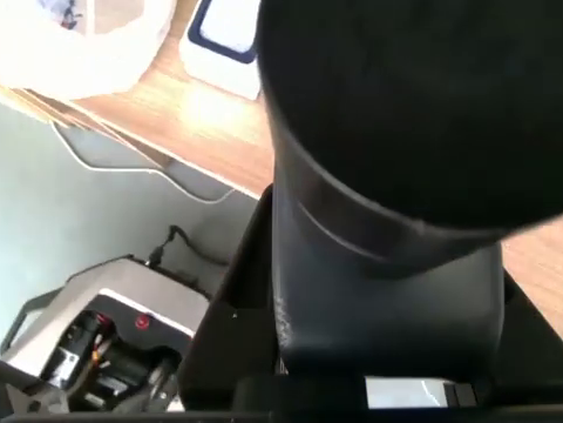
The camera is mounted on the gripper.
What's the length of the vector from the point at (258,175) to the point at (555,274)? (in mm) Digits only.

389

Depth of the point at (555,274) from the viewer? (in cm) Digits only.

44.2

